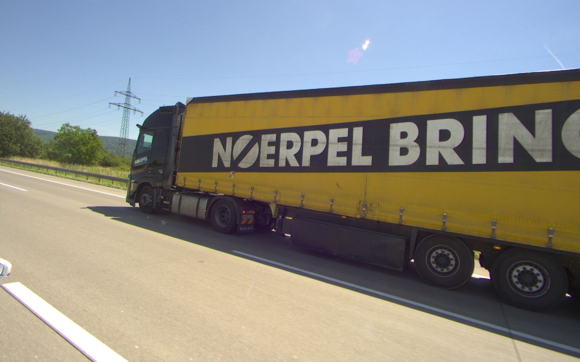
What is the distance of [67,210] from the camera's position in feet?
30.7

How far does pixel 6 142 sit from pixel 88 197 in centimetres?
6276

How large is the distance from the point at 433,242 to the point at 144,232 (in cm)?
669

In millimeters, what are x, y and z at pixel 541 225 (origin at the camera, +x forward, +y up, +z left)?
(4990, -593, -4195)

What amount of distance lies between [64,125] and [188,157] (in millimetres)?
59370

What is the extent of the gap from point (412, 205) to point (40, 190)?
16.4 metres

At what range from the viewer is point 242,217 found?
853 centimetres

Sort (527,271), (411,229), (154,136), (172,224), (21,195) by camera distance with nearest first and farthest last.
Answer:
(527,271)
(411,229)
(172,224)
(154,136)
(21,195)

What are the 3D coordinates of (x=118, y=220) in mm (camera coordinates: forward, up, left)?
(8680, -882, 5019)

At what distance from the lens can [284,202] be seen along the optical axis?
759 cm

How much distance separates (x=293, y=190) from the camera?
7447 mm

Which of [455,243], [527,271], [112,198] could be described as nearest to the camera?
[527,271]

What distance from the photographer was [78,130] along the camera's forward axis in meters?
55.4

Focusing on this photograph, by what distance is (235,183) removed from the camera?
841cm

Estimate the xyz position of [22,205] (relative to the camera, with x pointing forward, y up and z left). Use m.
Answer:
(9.15, -0.49, 8.23)

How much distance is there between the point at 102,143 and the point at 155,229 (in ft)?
196

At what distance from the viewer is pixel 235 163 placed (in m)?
8.51

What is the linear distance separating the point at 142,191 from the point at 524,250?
11.0m

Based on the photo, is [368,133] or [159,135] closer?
[368,133]

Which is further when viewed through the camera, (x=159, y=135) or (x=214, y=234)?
(x=159, y=135)

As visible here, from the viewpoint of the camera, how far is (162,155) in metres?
10.1

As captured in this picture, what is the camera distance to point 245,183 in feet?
27.0

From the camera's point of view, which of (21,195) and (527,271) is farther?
(21,195)
